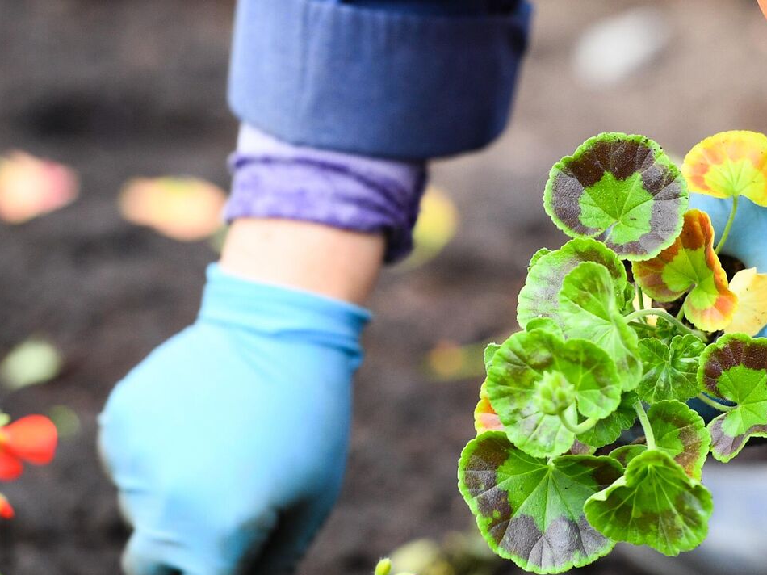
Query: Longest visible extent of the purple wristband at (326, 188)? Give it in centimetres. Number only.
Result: 8.4
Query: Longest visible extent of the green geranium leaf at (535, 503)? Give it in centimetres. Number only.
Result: 5.7
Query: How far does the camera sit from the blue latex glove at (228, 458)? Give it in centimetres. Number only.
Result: 81.1
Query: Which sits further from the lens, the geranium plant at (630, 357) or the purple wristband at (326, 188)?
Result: purple wristband
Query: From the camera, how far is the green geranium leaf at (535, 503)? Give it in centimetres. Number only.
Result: 63.2
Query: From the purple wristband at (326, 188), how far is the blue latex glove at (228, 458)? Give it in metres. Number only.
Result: 0.124
